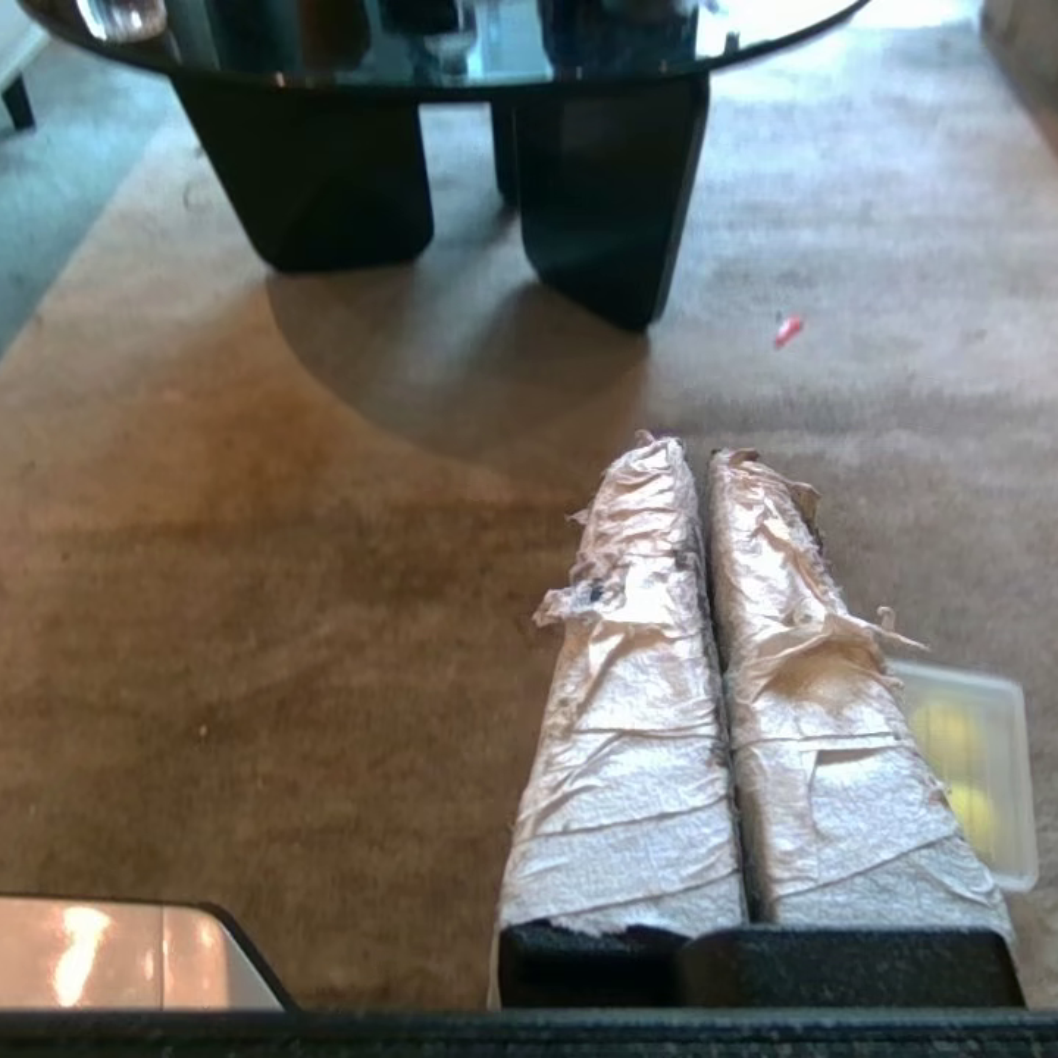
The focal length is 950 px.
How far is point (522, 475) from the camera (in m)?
1.071
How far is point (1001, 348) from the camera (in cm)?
124.7
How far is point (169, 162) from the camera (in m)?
1.530
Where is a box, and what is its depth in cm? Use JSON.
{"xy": [999, 764], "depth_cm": 77.3}
